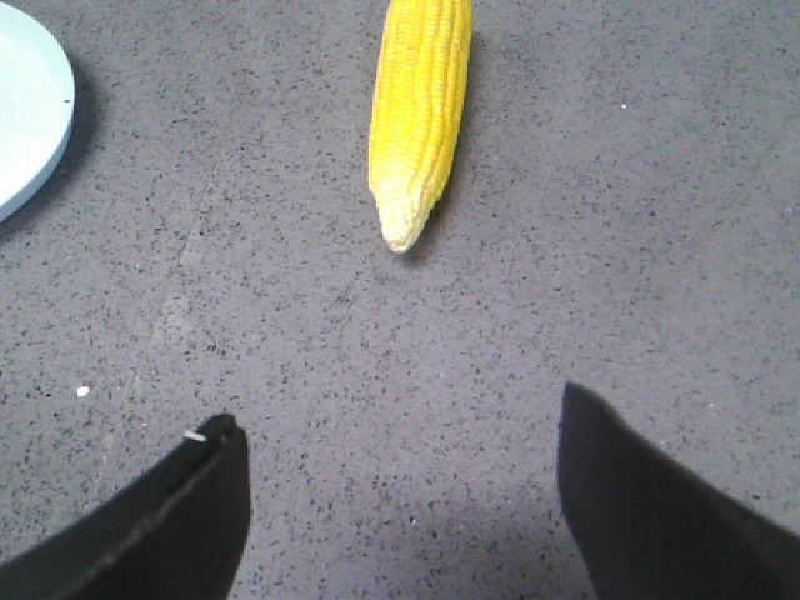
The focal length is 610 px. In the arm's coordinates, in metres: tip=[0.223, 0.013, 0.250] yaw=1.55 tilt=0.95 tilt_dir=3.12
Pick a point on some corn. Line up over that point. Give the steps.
Corn: at (420, 81)
Going straight down, the gripper lands at: (412, 579)
Gap right in the image ~ 0.008 m
Gap up in the image ~ 0.221 m
Image right, in the arm's axes = (cos(yaw), sin(yaw)) = (cos(1.55), sin(1.55)) = (0.021, 1.000)
Image up, in the arm's axes = (-sin(yaw), cos(yaw)) = (-1.000, 0.021)
Move = gap right * image right + gap up * image up = 0.008 * (0.021, 1.000) + 0.221 * (-1.000, 0.021) = (-0.221, 0.013) m
New position = tip + move = (0.223, 0.013) + (-0.221, 0.013) = (0.002, 0.026) m
Distance to move = sqrt((-0.221)**2 + 0.013**2) = 0.221 m
Lined up already (within 0.02 m)? 0.221 >= 0.02, so no
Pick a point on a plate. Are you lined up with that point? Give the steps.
Plate: at (38, 84)
Going straight down, the gripper lands at: (412, 579)
Gap right in the image ~ -0.211 m
Gap up in the image ~ 0.262 m
Image right, in the arm's axes = (cos(yaw), sin(yaw)) = (cos(1.55), sin(1.55)) = (0.021, 1.000)
Image up, in the arm's axes = (-sin(yaw), cos(yaw)) = (-1.000, 0.021)
Move = gap right * image right + gap up * image up = -0.211 * (0.021, 1.000) + 0.262 * (-1.000, 0.021) = (-0.266, -0.205) m
New position = tip + move = (0.223, 0.013) + (-0.266, -0.205) = (-0.043, -0.192) m
Distance to move = sqrt((-0.266)**2 + (-0.205)**2) = 0.336 m
Lined up (within 0.02 m)? 0.336 >= 0.02, so no
